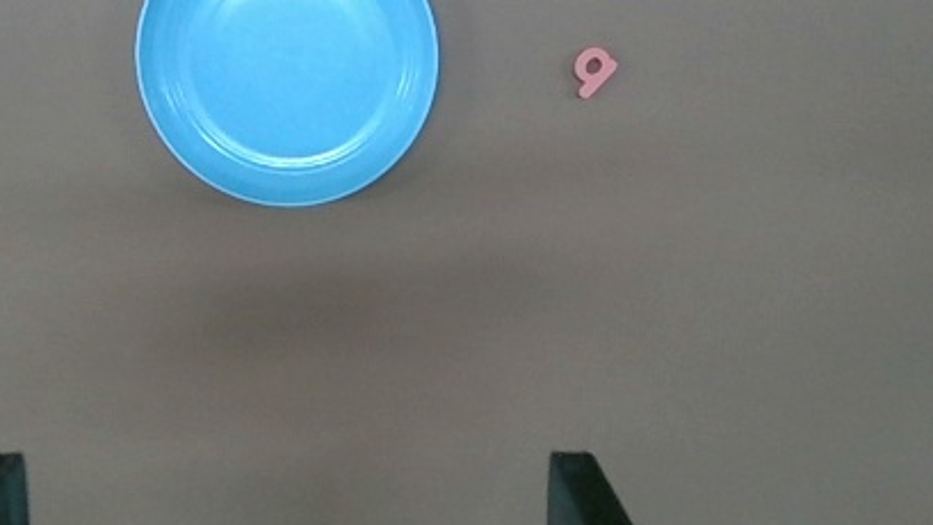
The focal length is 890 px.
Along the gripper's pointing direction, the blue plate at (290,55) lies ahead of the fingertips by 44.2 centimeters.
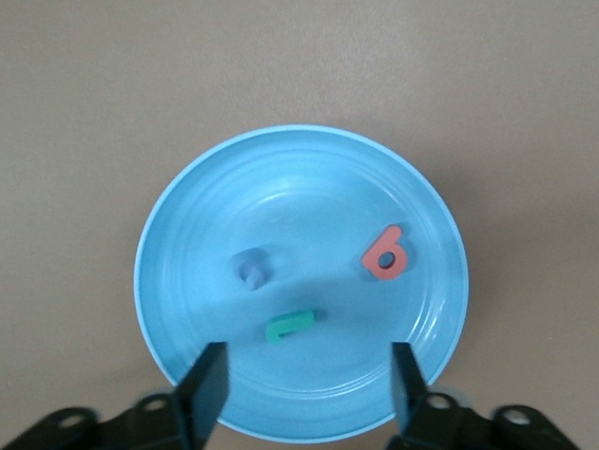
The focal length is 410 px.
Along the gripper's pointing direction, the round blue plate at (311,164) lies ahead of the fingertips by 9.1 centimeters.
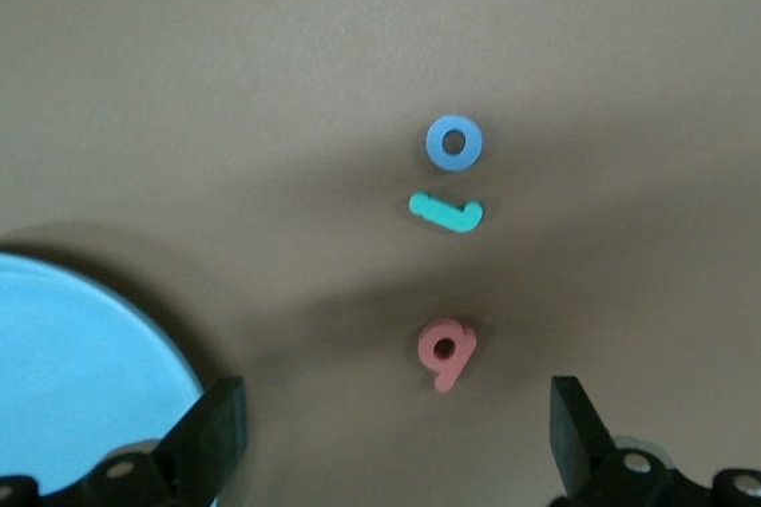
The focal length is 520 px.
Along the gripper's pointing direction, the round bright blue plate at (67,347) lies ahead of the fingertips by 7.5 centimeters.
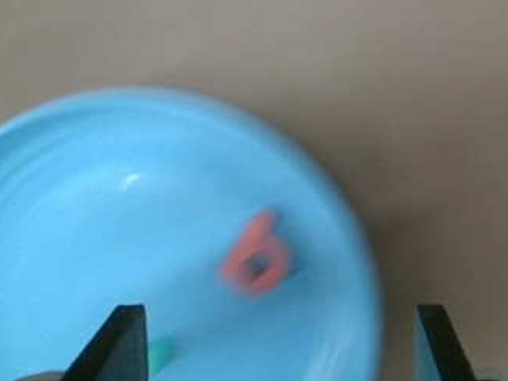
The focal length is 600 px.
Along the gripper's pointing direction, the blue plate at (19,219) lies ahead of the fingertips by 9.3 centimeters.
